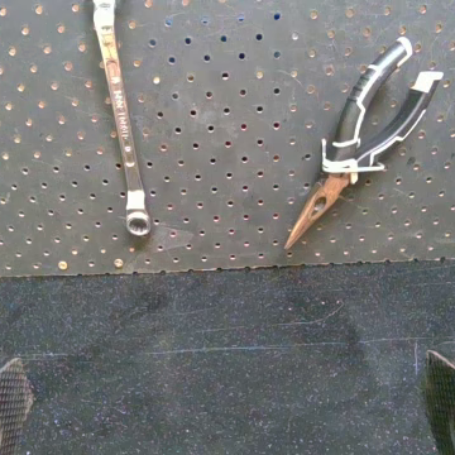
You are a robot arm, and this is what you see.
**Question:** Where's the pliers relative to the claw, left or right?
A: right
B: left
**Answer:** A

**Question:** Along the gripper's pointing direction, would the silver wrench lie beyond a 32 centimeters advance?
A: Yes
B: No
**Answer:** B

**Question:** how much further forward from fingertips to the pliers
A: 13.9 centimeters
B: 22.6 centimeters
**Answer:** B

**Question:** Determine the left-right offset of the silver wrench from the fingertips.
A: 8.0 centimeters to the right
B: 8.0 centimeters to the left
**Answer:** B

